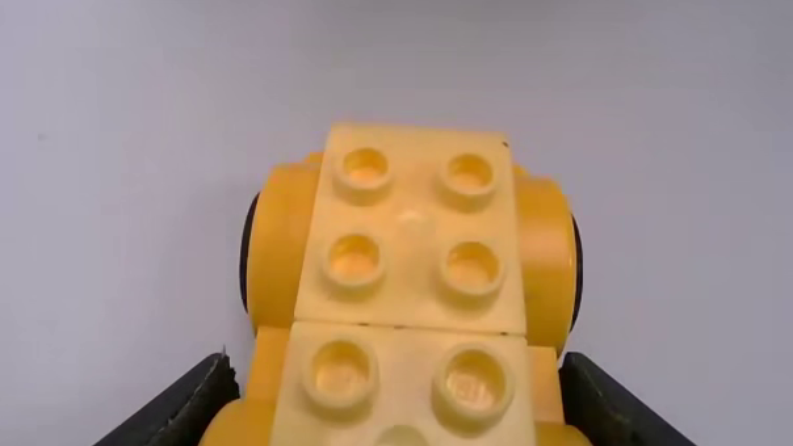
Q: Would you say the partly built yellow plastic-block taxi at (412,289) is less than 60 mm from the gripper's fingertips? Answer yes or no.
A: Yes.
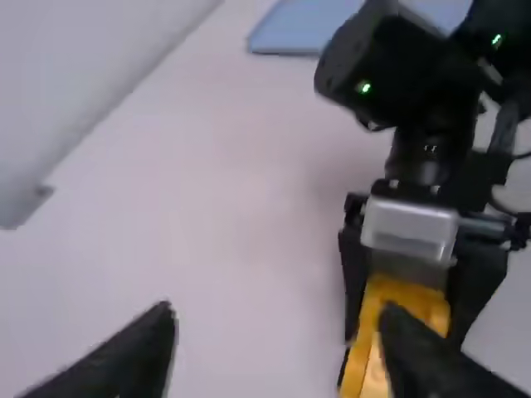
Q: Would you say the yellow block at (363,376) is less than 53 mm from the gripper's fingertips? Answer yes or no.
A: No.
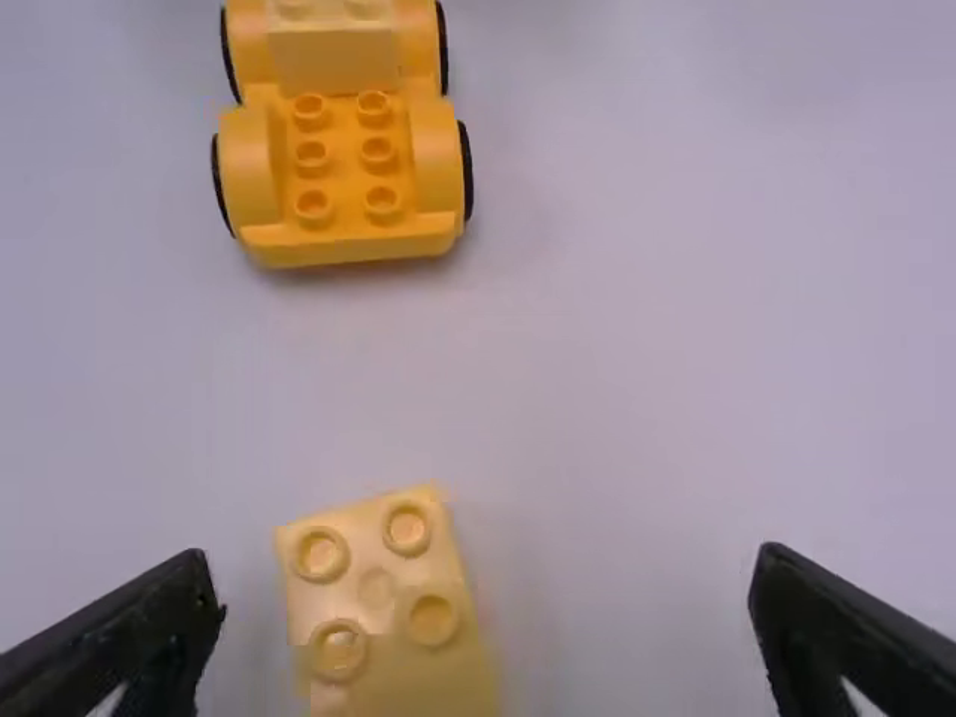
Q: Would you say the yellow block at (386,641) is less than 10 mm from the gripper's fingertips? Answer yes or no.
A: No.
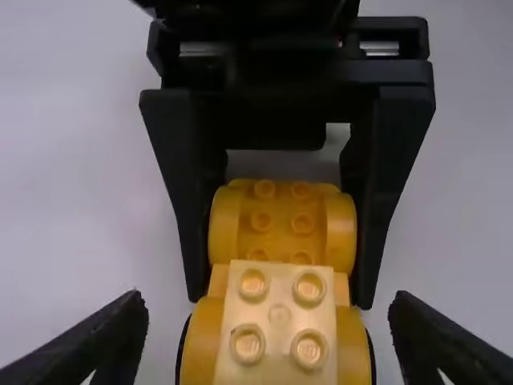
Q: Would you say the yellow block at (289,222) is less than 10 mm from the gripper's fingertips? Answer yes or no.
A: No.
